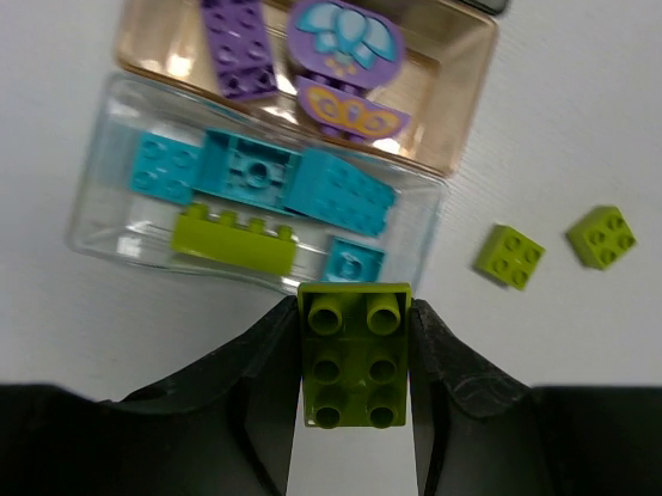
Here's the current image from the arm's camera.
Find the true width of the long lime-green lego @ (234, 237). Report lengths in centimetres. Don't guess: give "can't see it" if it isn't shown. 2.2 centimetres
